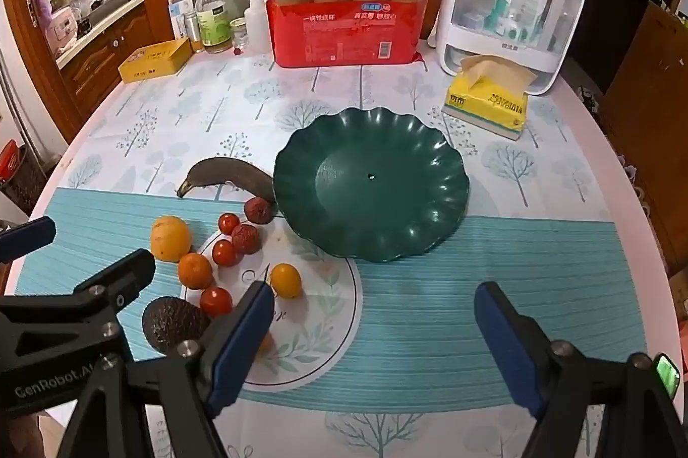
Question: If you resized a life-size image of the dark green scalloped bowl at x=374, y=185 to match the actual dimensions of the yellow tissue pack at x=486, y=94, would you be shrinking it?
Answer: Yes

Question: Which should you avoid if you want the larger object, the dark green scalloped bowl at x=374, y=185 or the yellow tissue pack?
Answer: The yellow tissue pack

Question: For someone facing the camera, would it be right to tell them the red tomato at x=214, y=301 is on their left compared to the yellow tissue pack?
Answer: No

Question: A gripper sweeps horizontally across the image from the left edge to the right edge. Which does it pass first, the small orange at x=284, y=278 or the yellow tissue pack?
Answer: The small orange

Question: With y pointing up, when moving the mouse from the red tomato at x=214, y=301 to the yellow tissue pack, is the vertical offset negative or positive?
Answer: Positive

